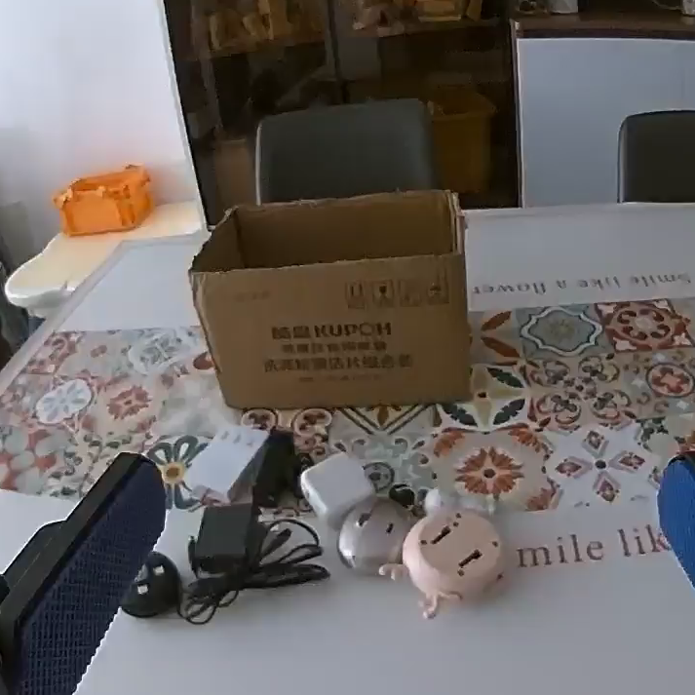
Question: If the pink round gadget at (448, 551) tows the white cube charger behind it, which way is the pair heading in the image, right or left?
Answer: right

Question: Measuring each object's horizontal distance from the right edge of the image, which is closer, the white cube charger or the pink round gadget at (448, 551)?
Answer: the pink round gadget

